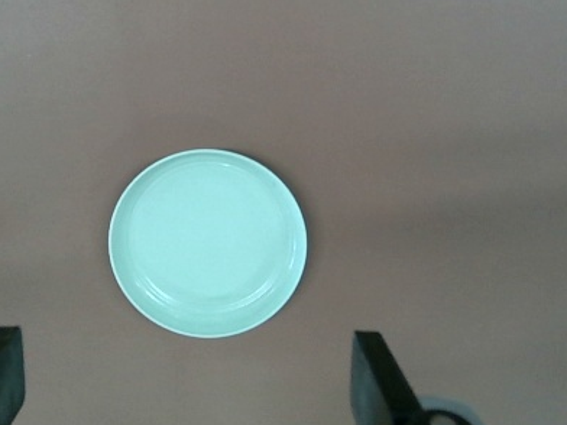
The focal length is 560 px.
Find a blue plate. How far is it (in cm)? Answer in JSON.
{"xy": [207, 230], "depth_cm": 57.4}
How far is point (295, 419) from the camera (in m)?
0.612
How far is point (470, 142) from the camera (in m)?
0.557
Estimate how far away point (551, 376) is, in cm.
59.3
